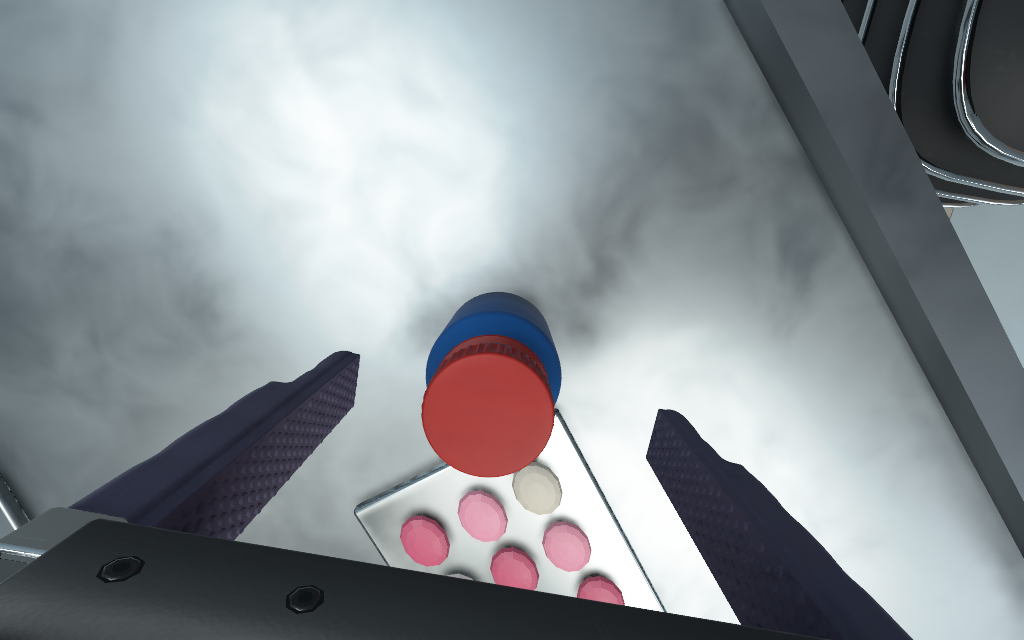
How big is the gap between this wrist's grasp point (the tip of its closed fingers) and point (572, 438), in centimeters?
8.7

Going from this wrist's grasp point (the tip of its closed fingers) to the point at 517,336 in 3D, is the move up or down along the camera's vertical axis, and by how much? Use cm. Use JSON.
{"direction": "up", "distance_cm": 3.1}

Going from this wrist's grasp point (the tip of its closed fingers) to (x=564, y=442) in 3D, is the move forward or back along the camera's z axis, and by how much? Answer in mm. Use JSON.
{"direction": "forward", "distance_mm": 70}

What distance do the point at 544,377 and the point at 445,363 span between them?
0.036m

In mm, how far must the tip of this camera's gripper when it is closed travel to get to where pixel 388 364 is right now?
100

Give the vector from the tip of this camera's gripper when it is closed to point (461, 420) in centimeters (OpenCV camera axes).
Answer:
(-1.5, -0.3, -4.0)

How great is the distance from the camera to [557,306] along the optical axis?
0.269m

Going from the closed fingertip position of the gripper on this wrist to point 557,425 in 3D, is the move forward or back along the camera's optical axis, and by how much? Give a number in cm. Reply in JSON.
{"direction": "forward", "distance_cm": 6.8}

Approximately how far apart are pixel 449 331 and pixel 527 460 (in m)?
0.064

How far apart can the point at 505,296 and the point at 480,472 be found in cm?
10.3

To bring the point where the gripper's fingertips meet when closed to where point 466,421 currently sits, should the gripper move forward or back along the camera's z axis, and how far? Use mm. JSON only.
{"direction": "back", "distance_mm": 40}

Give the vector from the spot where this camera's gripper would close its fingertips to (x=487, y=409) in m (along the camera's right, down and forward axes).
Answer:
(-0.006, -0.007, -0.041)

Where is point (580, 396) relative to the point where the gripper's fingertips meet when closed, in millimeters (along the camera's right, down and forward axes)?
(43, 8, 74)

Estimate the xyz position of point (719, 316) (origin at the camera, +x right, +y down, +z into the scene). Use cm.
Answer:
(11.8, -0.2, 26.9)

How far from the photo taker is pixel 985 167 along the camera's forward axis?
1.858ft

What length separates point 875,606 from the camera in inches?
3.93

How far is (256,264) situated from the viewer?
0.266 metres

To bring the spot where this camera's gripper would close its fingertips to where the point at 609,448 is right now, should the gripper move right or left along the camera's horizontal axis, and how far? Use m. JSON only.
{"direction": "right", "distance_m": 0.061}

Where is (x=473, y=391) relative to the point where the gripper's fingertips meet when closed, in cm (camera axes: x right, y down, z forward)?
(-1.1, -1.3, -4.2)

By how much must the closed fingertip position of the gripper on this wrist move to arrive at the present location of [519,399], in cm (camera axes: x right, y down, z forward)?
(0.5, -1.0, -4.2)
